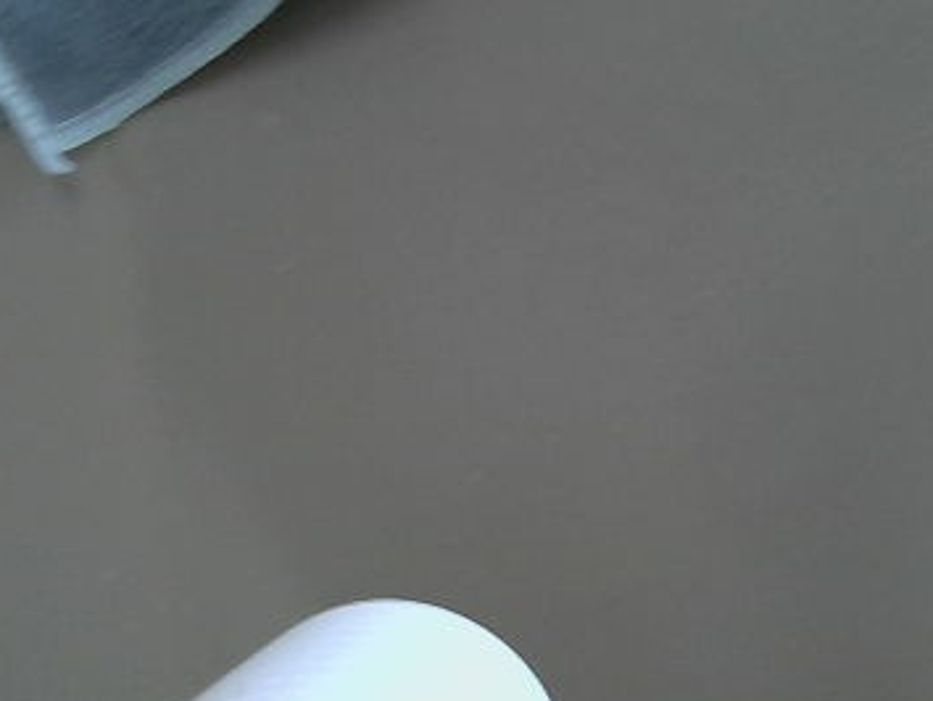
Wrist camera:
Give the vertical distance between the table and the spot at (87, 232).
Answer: Measured up from the table, the spot at (87, 232) is at 0.00m.
